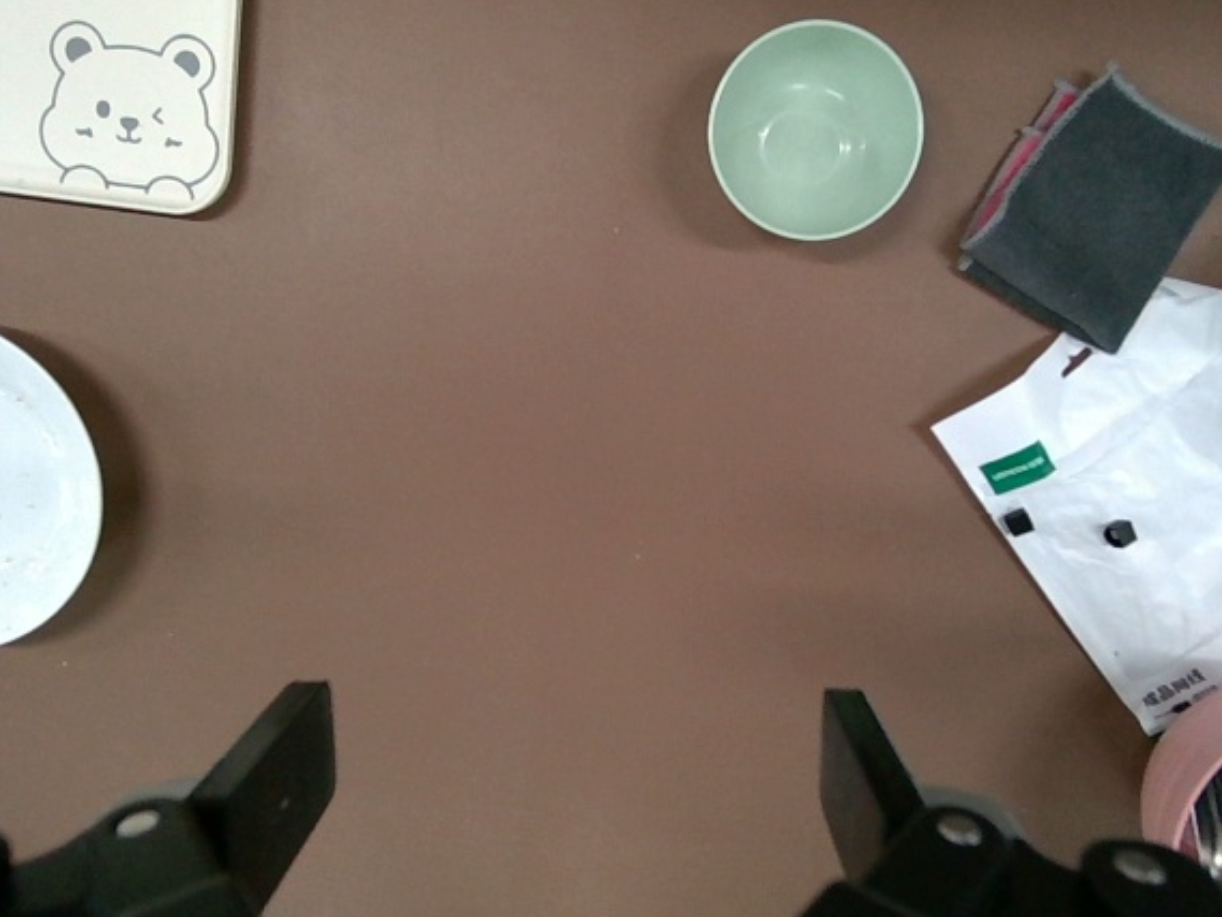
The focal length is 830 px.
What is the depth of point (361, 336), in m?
0.54
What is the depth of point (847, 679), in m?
0.56
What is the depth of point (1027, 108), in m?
0.51
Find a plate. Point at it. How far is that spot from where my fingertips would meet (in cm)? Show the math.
Where the fingertips would meet: pixel (584, 707), depth ≈ 16.4 cm
Plate: pixel (1, 482), depth ≈ 55.5 cm
Forward = object depth - fingertip depth = 55.5 - 16.4 = 39.1 cm
Right of the fingertips ≈ -41.9 cm
Down from the fingertips ≈ -0.8 cm
Total distance = √(forward² + right² + down²) = √(39.1² + (-41.9)² + (-0.8)²) = 57.3 cm
